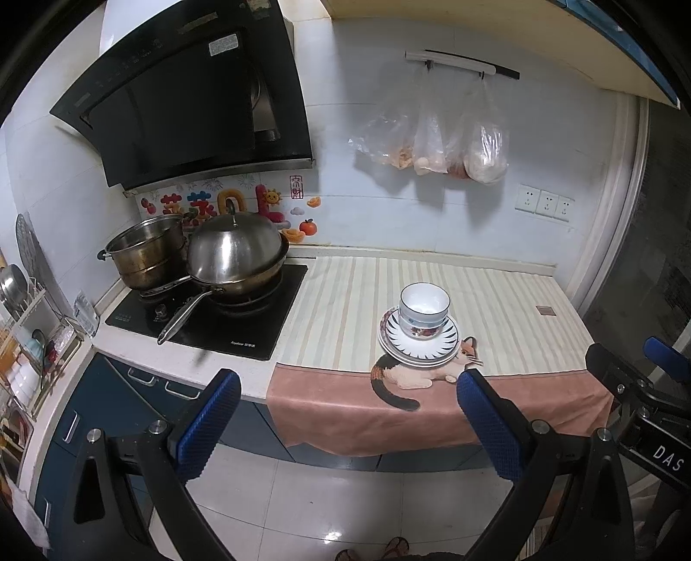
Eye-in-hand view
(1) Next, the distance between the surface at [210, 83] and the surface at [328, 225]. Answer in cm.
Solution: ~58.9 centimetres.
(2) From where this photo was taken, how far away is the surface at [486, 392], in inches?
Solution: ~3.5 inches.
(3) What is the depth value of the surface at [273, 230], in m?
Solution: ~0.706 metres.
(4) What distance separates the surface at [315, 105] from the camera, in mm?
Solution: ~615 millimetres.
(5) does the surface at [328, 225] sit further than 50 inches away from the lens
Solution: No.
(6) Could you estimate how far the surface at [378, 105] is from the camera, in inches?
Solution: ~22.8 inches.
